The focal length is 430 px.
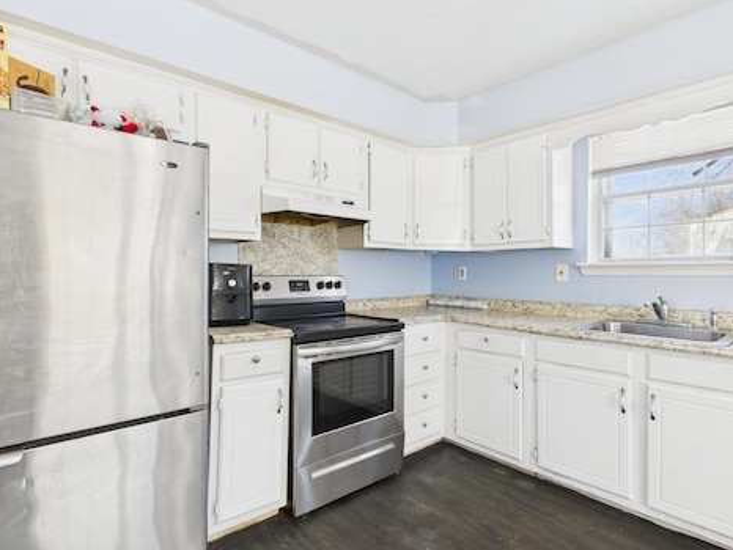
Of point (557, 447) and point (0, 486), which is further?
point (557, 447)

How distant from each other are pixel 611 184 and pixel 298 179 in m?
2.06

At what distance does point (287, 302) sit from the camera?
105 inches

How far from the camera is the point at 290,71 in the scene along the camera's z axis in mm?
2729

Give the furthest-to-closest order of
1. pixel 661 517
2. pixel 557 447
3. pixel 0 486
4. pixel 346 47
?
1. pixel 346 47
2. pixel 557 447
3. pixel 661 517
4. pixel 0 486

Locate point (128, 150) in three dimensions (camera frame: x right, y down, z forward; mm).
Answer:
(-805, -417, 1471)

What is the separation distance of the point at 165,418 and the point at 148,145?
98 cm

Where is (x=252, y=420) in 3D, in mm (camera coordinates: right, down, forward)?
(-533, 683, 1965)

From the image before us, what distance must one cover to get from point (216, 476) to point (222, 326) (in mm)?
713

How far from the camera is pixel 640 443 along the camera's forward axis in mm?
2066

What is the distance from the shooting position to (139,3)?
7.09ft

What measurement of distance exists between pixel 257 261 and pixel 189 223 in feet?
3.70

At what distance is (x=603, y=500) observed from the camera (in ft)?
7.25

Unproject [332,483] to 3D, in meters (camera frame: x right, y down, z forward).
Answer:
(-0.18, 1.10, 2.19)

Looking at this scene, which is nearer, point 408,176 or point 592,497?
point 592,497

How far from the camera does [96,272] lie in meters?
1.39

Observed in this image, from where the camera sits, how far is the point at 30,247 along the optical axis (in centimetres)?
128

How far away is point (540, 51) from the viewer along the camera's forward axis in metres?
2.81

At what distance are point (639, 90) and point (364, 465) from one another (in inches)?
106

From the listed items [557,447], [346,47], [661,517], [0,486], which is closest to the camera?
[0,486]

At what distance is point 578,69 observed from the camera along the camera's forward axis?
2.87 metres

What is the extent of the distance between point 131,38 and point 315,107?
42.5 inches
